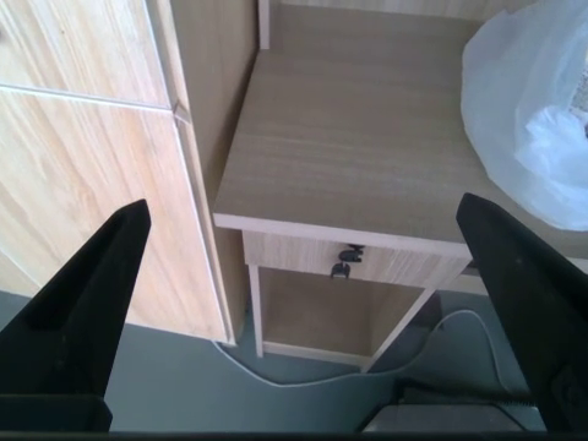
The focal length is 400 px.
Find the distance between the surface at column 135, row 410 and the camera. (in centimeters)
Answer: 97.4 cm
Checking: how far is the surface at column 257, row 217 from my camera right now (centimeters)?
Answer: 46.2 cm
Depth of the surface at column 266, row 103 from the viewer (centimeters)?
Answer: 57.6 cm
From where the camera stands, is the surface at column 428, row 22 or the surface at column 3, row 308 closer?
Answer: the surface at column 428, row 22
